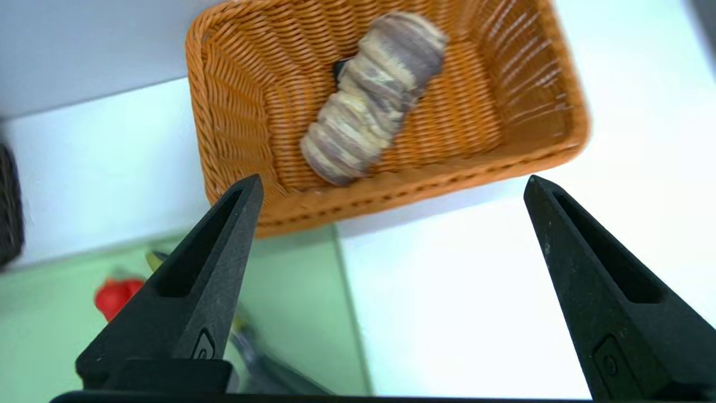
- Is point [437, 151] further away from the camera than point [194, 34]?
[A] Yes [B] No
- A
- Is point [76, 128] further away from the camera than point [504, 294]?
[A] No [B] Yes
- B
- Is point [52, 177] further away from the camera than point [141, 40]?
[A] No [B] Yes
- B
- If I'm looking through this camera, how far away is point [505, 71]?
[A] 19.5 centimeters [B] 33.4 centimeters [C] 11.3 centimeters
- B
